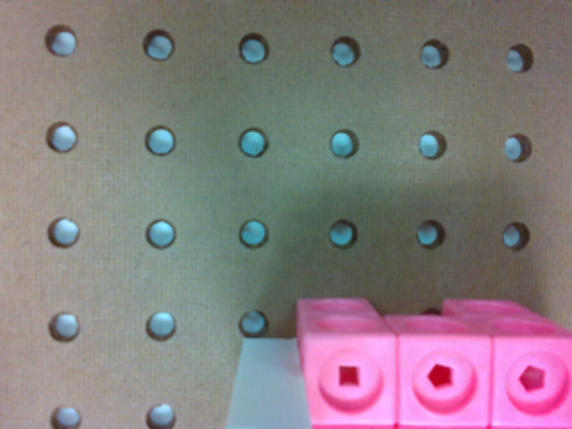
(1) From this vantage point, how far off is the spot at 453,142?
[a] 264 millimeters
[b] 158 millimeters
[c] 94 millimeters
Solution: [b] 158 millimeters
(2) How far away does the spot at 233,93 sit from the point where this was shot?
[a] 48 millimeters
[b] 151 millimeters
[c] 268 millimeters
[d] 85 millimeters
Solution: [b] 151 millimeters
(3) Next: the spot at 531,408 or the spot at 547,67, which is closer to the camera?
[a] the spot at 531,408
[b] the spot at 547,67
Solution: [a] the spot at 531,408
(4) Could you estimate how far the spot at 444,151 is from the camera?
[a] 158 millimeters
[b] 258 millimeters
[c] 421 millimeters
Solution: [a] 158 millimeters
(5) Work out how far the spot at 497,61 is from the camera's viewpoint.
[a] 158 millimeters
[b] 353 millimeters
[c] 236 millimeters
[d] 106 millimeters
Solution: [a] 158 millimeters
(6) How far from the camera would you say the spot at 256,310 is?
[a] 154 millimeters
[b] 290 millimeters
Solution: [a] 154 millimeters
